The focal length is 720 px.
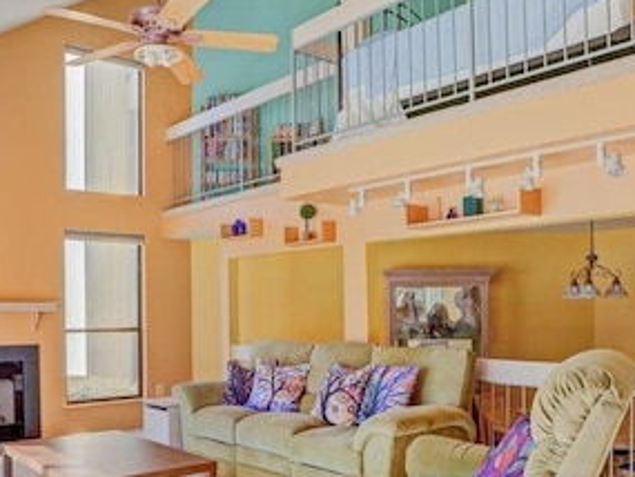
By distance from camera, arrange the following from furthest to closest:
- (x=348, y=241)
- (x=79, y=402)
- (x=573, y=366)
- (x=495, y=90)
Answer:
(x=79, y=402), (x=348, y=241), (x=495, y=90), (x=573, y=366)

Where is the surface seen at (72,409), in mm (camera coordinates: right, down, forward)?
(-2537, 1759, 7087)

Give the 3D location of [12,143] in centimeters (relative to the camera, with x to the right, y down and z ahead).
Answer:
(-303, -93, 700)

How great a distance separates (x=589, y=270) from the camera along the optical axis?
5.83m

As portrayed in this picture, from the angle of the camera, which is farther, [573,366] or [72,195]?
[72,195]

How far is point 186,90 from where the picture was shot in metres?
8.60

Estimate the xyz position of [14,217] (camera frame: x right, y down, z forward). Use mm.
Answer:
(-3008, -205, 6931)

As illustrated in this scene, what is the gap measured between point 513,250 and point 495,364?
6.44ft

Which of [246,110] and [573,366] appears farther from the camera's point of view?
[246,110]

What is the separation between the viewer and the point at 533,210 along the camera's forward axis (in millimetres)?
4710

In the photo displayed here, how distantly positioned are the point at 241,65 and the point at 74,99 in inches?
76.0

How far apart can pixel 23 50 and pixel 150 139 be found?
5.38 feet

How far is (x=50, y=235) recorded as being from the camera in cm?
717

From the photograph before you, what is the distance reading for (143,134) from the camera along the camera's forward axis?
818cm

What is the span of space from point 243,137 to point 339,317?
7.23 feet

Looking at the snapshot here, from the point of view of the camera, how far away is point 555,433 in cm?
251

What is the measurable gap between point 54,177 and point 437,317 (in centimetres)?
409

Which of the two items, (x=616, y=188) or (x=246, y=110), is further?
(x=246, y=110)

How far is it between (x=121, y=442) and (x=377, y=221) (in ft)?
8.68

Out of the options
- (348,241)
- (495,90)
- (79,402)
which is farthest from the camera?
(79,402)

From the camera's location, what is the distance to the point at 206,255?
842cm

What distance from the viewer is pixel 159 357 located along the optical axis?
7.99 meters

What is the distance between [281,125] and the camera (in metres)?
7.39
